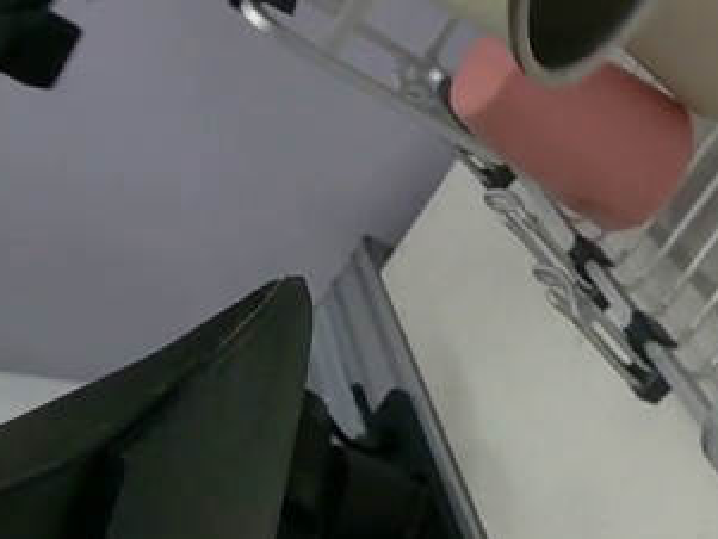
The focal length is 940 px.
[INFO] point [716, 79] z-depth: 413 mm.
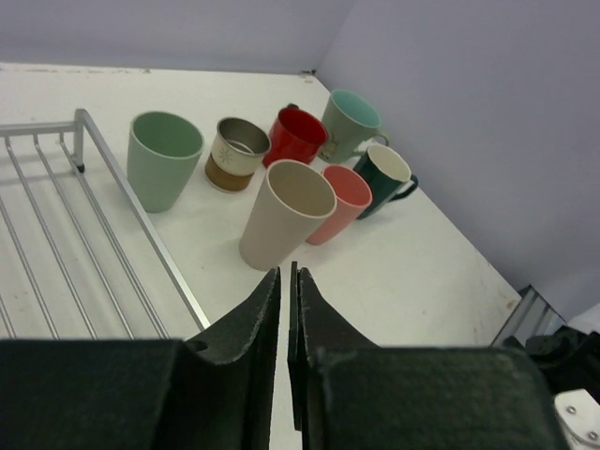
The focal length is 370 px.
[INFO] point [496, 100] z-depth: 722 mm.
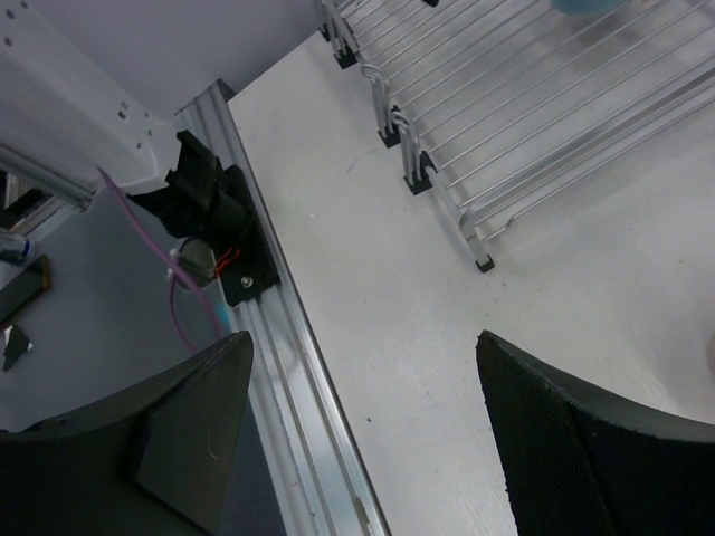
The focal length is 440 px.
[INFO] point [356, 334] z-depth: 434 mm.
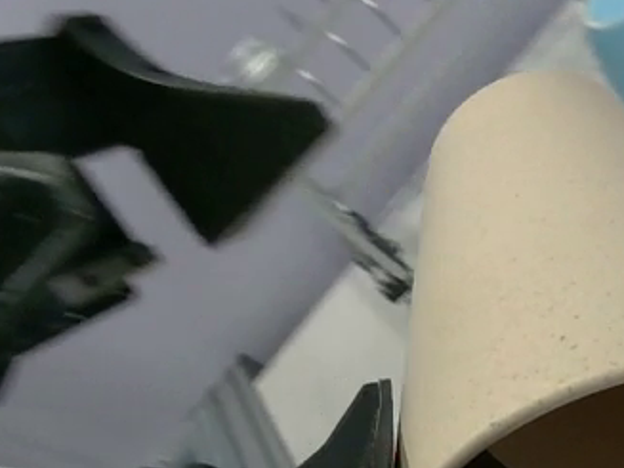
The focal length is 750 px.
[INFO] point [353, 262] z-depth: 830 mm.
